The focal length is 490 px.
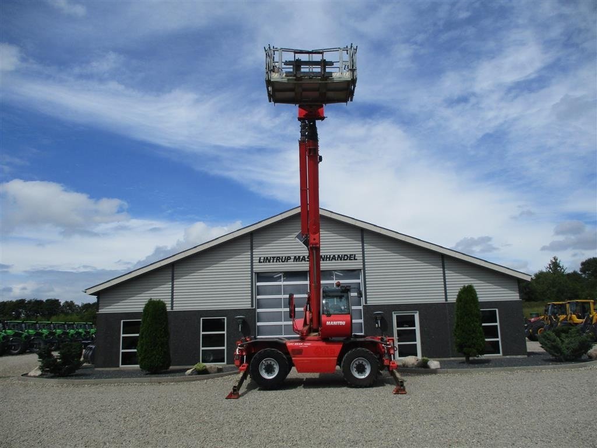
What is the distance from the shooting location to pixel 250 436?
8.20 meters

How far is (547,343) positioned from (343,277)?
7.67m

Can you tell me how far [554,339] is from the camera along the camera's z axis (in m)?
16.4

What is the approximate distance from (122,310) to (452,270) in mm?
13400

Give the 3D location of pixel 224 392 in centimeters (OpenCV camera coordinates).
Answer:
(-195, 442, 1297)

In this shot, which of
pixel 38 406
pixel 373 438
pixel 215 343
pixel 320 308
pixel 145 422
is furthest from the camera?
pixel 215 343

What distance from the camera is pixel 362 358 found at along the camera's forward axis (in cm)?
1304

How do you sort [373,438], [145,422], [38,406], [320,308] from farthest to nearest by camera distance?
[320,308], [38,406], [145,422], [373,438]

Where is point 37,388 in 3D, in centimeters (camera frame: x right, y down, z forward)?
(-775, 488, 1467)

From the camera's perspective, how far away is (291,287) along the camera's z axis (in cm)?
2009

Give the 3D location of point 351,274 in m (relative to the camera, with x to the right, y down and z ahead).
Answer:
(2.16, 2.06, 20.20)

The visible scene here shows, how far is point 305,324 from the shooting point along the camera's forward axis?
14477mm

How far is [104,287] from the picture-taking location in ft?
64.0

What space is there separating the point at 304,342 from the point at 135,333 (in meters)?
9.24

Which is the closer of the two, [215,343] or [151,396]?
[151,396]

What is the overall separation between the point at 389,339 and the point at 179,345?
31.1ft

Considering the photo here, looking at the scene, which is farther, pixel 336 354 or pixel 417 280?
pixel 417 280

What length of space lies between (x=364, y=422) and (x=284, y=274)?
11605 mm

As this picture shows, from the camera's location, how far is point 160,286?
1992cm

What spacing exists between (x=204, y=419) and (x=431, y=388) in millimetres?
5829

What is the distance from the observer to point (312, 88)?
12.6 metres

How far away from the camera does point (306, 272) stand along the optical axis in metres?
20.2
